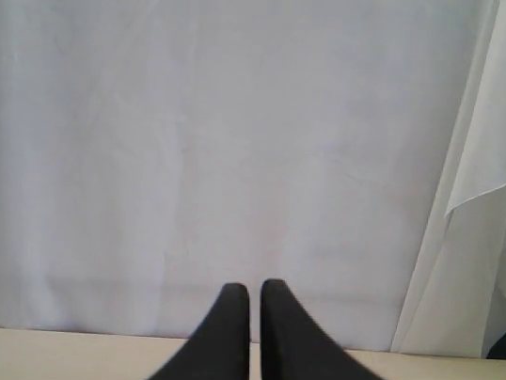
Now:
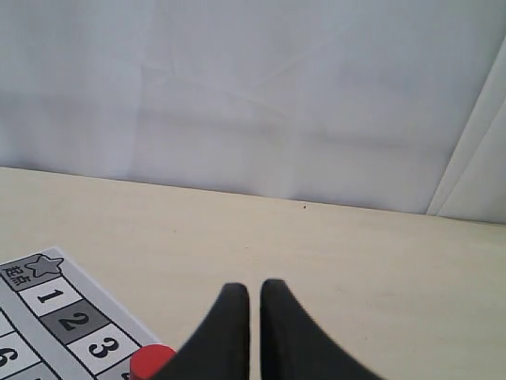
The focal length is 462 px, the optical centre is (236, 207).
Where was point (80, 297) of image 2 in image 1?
out of view
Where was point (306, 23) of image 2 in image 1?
[280, 222]
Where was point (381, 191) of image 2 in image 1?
[351, 334]
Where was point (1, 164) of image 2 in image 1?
[56, 328]
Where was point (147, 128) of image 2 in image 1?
[168, 296]
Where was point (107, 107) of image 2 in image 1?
[138, 283]
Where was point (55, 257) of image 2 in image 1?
out of view
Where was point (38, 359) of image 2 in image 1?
out of view
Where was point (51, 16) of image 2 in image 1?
[100, 226]
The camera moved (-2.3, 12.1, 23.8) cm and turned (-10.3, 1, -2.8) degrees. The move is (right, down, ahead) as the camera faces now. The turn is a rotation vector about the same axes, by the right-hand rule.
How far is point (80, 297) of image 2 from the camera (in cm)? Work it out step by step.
In image 1: out of view, so can't triangulate
Estimated depth ≈ 45.9 cm
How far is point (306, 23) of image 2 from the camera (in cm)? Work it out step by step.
In image 1: (280, 222)
Lens distortion: small
Without the rotation = (280, 222) rotated by (10.3, -1, 2.8) degrees = (274, 140)
Shift in y = 140 − 23 = 117 px
Pixels from centre = 140 − 207 = -67 px
Depth = (focal length × move down − pixels from centre × move ahead) / shift = (462 × 12.1 − (-67) × 23.8) / 117 = (5590.2 − (-1594.6)) / 117 = 7184.8 / 117 = 61.4 cm
